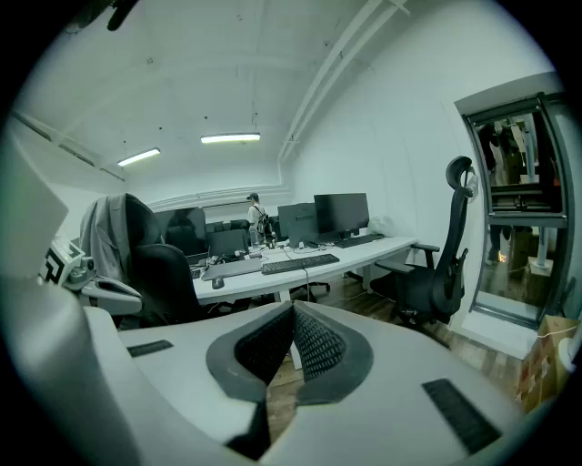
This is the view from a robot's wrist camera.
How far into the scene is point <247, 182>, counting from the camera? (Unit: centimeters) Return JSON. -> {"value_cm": 351.3}
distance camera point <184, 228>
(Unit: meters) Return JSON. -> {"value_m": 0.849}
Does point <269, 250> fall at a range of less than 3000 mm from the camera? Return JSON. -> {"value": true}
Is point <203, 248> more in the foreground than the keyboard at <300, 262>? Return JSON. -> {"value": false}
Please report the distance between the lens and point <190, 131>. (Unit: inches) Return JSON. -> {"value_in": 93.5}
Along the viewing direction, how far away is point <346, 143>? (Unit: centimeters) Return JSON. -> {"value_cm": 174.3}
